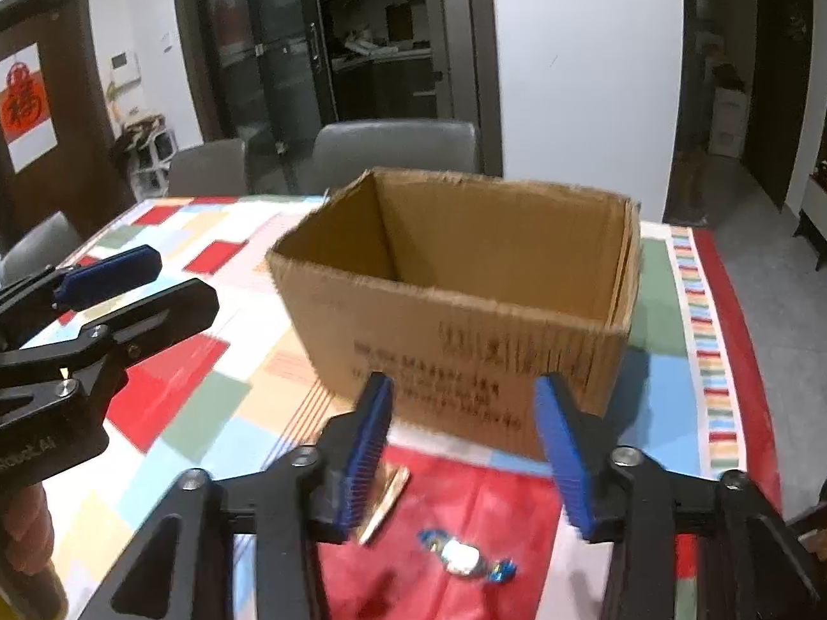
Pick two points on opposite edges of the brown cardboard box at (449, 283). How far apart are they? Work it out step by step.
Physical span ≈ 20.2 cm
Edge pixels: (422, 424), (471, 176)
Span in pixels = √((471 - 422)² + (424 - 176)²) = 253 px
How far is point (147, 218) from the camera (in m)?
0.775
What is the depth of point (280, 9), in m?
1.281
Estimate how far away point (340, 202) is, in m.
0.317
